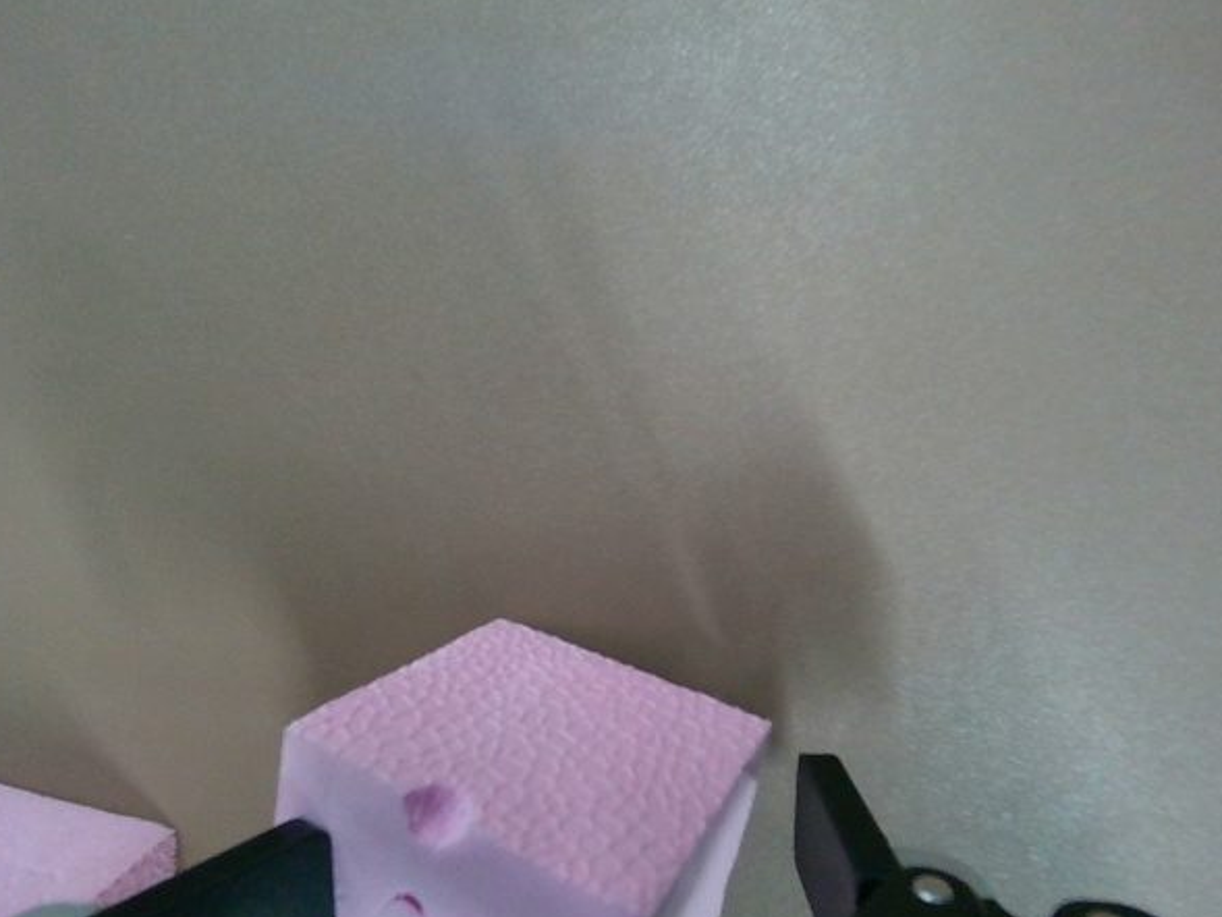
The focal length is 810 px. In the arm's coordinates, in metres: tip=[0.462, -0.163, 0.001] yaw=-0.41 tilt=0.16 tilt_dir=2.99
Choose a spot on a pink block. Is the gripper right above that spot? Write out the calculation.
Pink block: at (534, 803)
Spot straight below the gripper: (561, 794)
Offset right in the picture ≈ 0.006 m, ignoring height (the point only appears left of the landing spot because of the viewpoint)
Offset up in the picture ≈ 0.022 m
Picture right, in the arm's axes = (cos(yaw), sin(yaw)) = (cos(-0.41), sin(-0.41)) = (0.917, -0.399)
Picture up, in the arm's axes = (-sin(yaw), cos(yaw)) = (0.399, 0.917)
Move = offset right · picture right + offset up · picture up = 0.006 · (0.917, -0.399) + 0.022 · (0.399, 0.917) = (0.014, 0.018) m
New position = tip + move = (0.462, -0.163) + (0.014, 0.018) = (0.476, -0.145) m
Length of the move = √(0.014² + 0.018²) = 0.023 m
Lined up (within 0.02 m)? 0.023 ≥ 0.02, so no
